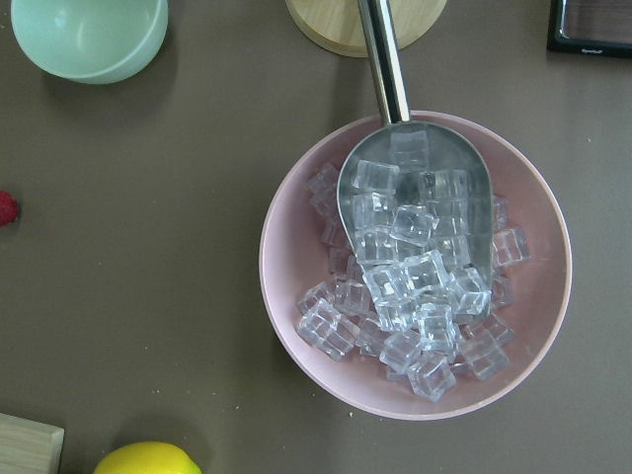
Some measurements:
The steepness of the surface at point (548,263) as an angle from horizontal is 79°.
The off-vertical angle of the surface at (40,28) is 27°.
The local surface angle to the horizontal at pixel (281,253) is 74°.
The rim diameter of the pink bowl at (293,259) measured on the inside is 19 centimetres.
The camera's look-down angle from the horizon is 82°.
